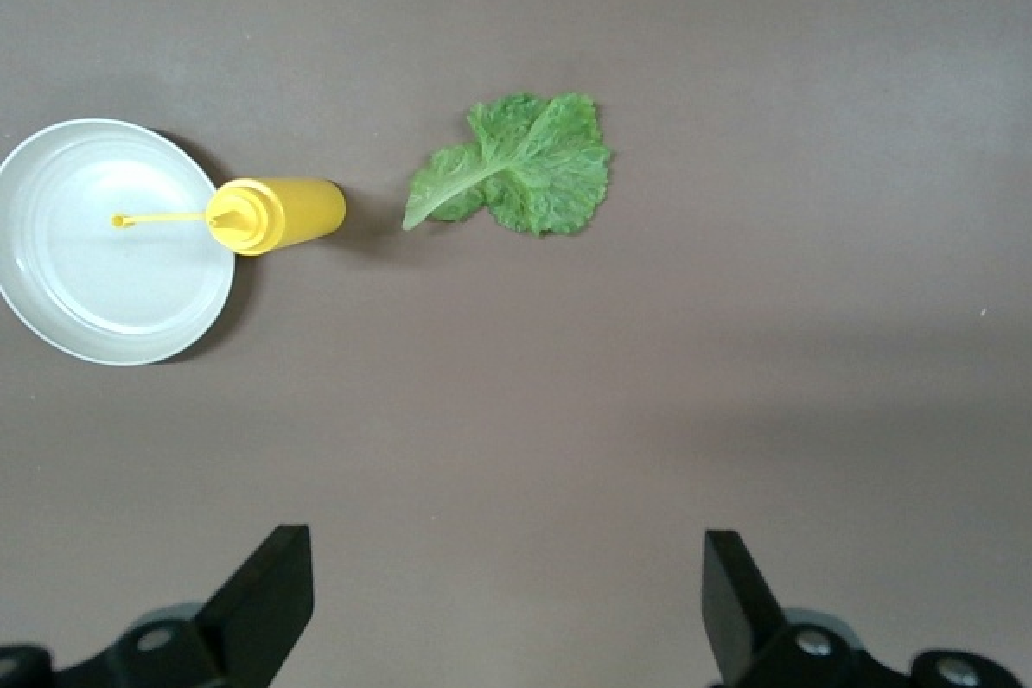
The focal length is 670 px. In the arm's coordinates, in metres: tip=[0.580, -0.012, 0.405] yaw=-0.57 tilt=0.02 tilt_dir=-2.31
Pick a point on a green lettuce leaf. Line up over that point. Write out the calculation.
Green lettuce leaf: at (536, 161)
Spot straight below the gripper: (541, 305)
Gap right in the image ≈ -0.002 m
Gap up in the image ≈ 0.118 m
Image right, in the arm's axes = (cos(yaw), sin(yaw)) = (cos(-0.57), sin(-0.57)) = (0.842, -0.540)
Image up, in the arm's axes = (-sin(yaw), cos(yaw)) = (0.540, 0.842)
Move = gap right × image right + gap up × image up = -0.002 × (0.842, -0.540) + 0.118 × (0.540, 0.842) = (0.062, 0.100) m
New position = tip + move = (0.580, -0.012) + (0.062, 0.100) = (0.642, 0.088) m
Length of the move = √(0.062² + 0.100²) = 0.118 m
Lined up before moving (within 0.02 m)? 0.118 ≥ 0.02, so no
